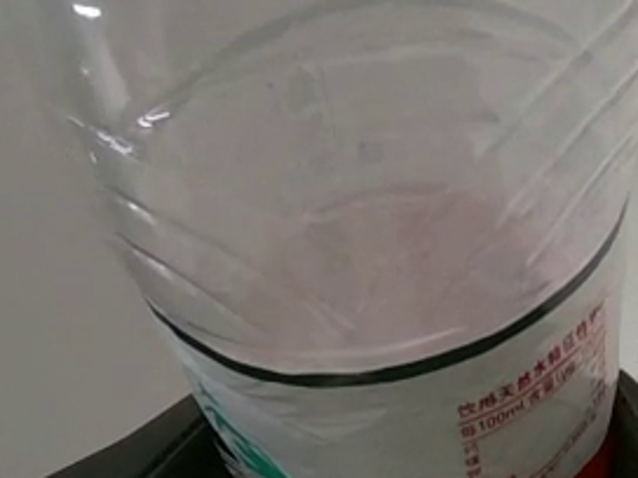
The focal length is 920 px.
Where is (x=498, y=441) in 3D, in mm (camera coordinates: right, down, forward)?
(20, 23, 100)

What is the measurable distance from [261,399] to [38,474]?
2.270 feet

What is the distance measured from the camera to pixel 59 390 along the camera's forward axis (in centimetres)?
69.2

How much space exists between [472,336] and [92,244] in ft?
1.810

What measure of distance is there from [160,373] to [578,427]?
0.618 metres

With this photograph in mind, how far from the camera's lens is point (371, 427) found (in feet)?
0.318

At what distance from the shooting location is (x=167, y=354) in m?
0.692

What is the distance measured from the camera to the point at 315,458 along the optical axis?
0.103m

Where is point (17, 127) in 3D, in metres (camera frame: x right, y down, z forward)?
(-0.170, -0.063, 0.565)

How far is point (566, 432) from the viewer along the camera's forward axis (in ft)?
0.350

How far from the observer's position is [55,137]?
57.0 centimetres

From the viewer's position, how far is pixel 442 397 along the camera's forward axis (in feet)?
0.309

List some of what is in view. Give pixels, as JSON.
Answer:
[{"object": "bottle", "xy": [402, 296]}]

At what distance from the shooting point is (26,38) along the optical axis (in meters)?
0.527

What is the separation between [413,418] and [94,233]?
0.543 m
